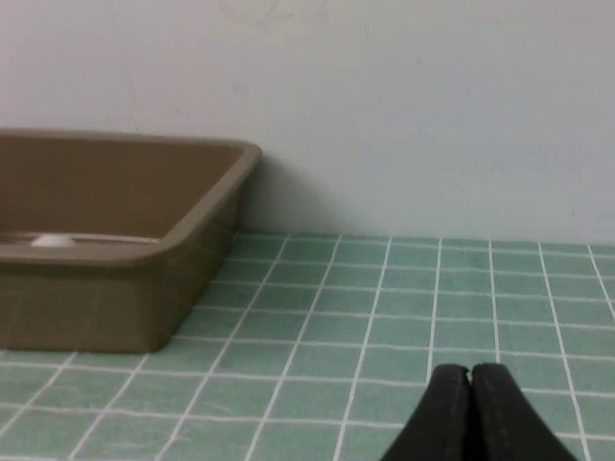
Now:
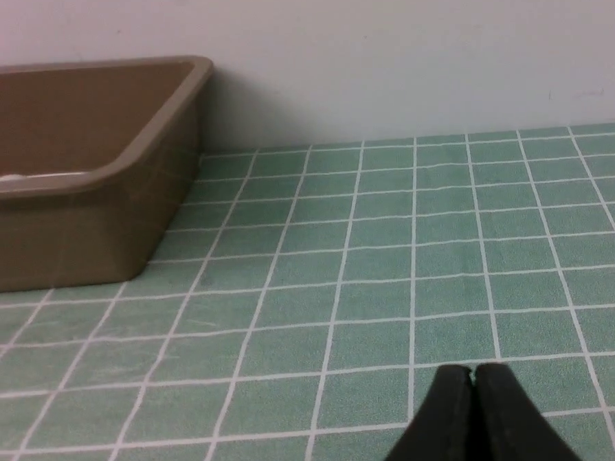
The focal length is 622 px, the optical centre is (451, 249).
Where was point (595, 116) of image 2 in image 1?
out of view
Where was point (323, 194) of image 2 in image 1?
[347, 286]
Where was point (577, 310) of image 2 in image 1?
[588, 439]
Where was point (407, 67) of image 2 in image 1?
[442, 174]
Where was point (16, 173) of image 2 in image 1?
[61, 232]
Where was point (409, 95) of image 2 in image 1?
[440, 199]
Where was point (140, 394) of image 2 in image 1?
out of view
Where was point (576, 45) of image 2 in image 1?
[604, 172]
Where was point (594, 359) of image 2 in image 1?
out of view
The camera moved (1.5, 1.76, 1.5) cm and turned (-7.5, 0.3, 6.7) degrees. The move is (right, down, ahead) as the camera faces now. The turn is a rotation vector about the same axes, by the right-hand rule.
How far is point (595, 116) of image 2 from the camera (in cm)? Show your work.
Match in image 1: out of view, so can't triangulate
Depth by eye ≈ 59.3 cm
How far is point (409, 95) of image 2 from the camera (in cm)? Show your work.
Match in image 1: (440, 199)
Lens distortion: small
With the camera's turn undone = (440, 199) rotated by (7.5, -0.3, -6.7) degrees = (426, 118)
Disparity in y = 118 − 95 = 23 px
Pixels from centre = 118 − 249 = -131 px
Depth = (focal length × move down − pixels from centre × move ahead) / disparity = (622 × 1.76 − (-131) × 1.5) / 23 = (1094.72 − (-196.5)) / 23 = 1291.22 / 23 = 56.1 cm
